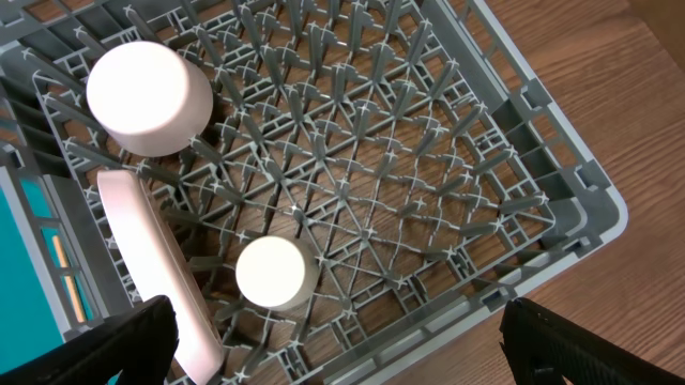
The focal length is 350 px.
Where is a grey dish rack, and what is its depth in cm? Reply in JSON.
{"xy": [467, 196], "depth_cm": 39.3}
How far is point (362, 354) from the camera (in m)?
0.354
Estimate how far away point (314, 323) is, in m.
0.383
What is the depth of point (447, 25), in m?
0.402
